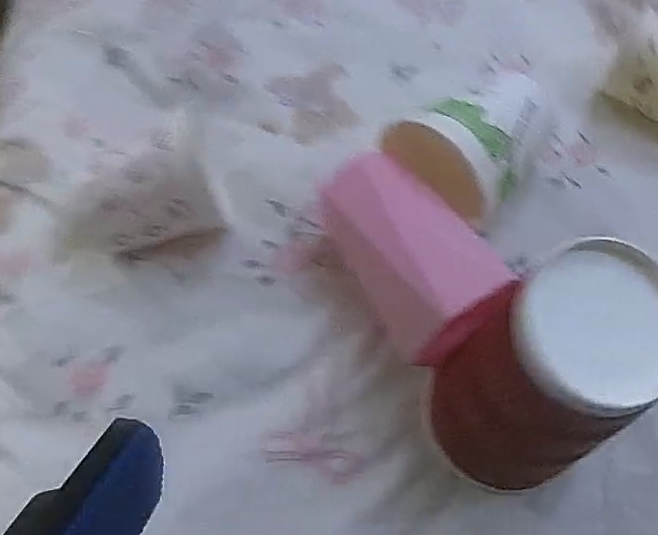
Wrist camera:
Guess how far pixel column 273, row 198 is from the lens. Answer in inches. 13.7
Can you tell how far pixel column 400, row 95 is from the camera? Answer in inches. 15.0
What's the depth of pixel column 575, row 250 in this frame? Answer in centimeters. 19.0
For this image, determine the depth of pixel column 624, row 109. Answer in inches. 14.5
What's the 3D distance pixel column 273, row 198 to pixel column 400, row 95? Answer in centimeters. 10.9
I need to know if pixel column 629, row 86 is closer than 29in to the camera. yes
